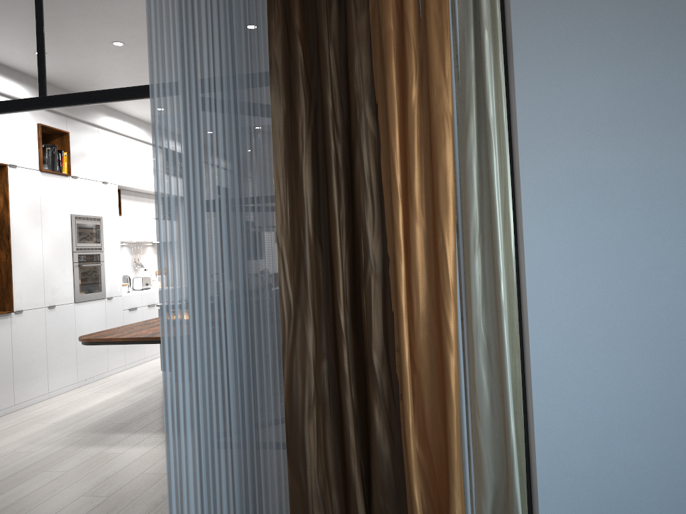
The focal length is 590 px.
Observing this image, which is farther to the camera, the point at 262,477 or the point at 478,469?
the point at 262,477

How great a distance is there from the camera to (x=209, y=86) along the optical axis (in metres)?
2.29

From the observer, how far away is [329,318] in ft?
6.90

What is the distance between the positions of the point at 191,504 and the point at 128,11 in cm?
209

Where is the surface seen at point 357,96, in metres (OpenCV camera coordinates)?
(0.05, -0.51, 2.10)

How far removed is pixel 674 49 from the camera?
6.60ft

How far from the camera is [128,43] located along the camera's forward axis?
104 inches

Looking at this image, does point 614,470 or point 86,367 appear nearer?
point 614,470

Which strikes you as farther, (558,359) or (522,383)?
(522,383)

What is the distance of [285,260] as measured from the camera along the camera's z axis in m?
2.06

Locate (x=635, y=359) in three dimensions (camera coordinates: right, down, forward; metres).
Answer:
(1.00, 0.40, 2.03)

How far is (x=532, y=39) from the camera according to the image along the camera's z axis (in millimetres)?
2099

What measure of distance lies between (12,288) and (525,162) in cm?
533

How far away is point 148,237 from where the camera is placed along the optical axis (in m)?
8.80

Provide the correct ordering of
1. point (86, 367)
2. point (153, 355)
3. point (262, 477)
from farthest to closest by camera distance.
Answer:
point (153, 355), point (86, 367), point (262, 477)

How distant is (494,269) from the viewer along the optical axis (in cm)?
202

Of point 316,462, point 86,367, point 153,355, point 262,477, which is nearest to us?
point 316,462

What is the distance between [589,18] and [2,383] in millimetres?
5768

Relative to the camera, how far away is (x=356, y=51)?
2104mm

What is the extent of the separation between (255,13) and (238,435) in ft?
5.25

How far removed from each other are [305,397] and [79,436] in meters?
3.56

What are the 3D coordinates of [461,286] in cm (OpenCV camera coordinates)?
(42, 16, 209)

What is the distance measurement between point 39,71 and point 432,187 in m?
1.90
